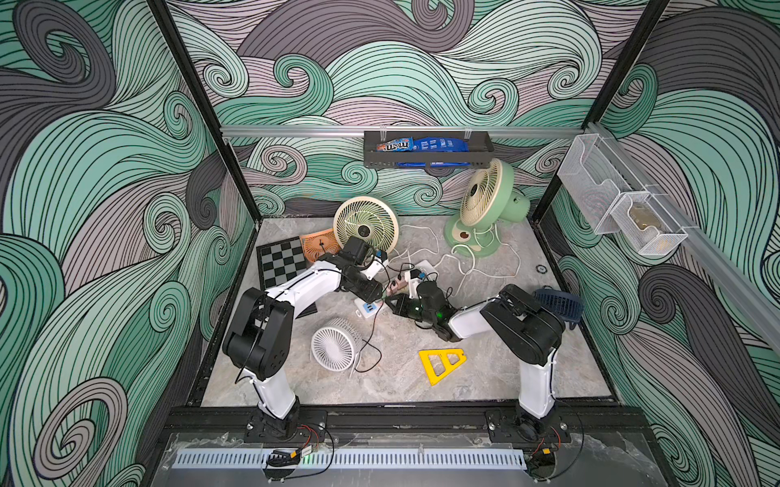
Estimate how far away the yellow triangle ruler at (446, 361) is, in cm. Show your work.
Real size: about 13.2 cm
Opposite edges: (424, 368), (467, 354)
Apparent size = sqrt((467 - 424)^2 + (368 - 354)^2) = 45 px
Focal length: about 300 px
Distance from the camera = focal length * real size / apparent size = 300 * 13.2 / 45 = 88.0 cm
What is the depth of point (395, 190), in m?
1.183
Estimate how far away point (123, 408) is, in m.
0.640
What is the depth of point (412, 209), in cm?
124.7
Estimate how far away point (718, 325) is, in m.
0.603
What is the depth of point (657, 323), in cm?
74.1
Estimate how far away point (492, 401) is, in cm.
81.6
